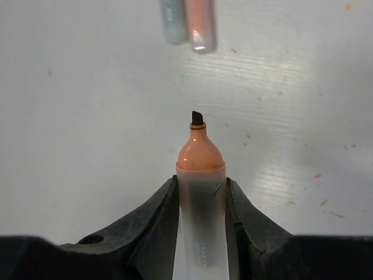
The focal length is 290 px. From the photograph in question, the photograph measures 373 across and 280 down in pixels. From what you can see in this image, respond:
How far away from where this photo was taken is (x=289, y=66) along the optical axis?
0.27 m

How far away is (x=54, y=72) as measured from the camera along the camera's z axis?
0.43 metres

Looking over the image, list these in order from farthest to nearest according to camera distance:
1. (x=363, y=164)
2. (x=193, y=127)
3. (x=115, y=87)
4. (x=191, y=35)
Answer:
(x=115, y=87)
(x=191, y=35)
(x=363, y=164)
(x=193, y=127)

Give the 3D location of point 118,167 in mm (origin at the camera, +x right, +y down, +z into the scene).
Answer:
(-87, 36, 389)

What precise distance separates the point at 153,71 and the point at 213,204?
0.783 feet

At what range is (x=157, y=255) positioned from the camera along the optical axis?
0.09 m

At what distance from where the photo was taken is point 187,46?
0.32m

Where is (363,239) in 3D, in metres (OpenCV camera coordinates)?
(0.021, 0.012, 0.032)

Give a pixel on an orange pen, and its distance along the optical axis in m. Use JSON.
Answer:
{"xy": [200, 154], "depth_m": 0.131}

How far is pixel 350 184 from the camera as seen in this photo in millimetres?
254

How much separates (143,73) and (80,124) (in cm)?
12.5

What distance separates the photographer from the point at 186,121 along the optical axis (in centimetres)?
33.1

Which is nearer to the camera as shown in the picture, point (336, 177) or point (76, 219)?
point (336, 177)

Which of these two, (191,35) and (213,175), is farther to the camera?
(191,35)

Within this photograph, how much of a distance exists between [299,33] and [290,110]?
0.230ft

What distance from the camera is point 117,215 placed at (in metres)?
0.40

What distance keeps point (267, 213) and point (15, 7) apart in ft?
1.49

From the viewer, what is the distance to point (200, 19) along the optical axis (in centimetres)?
29.8
